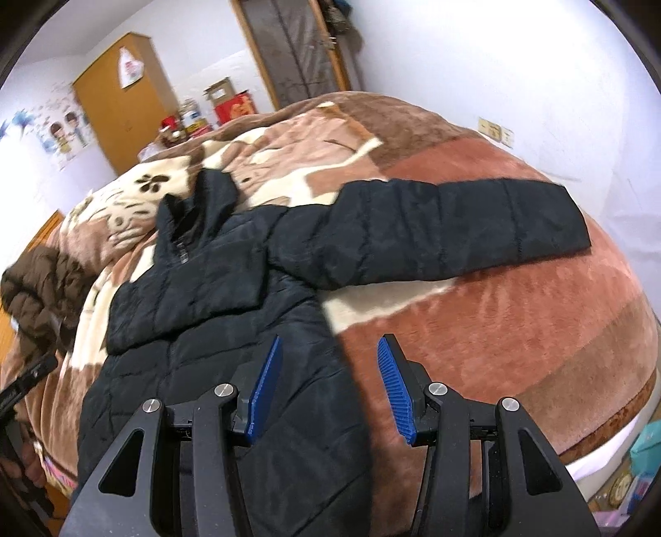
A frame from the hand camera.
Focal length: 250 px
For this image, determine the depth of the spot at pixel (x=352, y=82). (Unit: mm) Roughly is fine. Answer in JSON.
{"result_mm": 2235}
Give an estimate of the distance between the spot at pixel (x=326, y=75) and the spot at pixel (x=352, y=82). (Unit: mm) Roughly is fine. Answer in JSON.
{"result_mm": 392}
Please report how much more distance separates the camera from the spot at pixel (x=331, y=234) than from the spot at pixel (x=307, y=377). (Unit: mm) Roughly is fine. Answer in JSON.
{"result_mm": 105}
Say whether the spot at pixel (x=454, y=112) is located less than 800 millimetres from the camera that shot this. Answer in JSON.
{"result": false}
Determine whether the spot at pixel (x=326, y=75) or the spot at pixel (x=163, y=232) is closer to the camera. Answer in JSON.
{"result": "spot at pixel (x=163, y=232)"}
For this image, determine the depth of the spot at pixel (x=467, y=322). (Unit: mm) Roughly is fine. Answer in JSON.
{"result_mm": 231}
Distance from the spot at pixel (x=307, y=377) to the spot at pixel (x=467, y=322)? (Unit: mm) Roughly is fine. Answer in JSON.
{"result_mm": 167}
